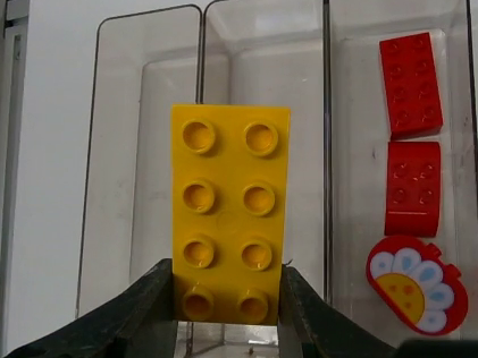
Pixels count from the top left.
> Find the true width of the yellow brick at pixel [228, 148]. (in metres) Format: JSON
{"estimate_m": 0.032}
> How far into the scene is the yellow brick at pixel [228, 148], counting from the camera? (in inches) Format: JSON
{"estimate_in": 4.9}
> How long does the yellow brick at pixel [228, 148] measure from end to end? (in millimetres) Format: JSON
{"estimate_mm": 63}
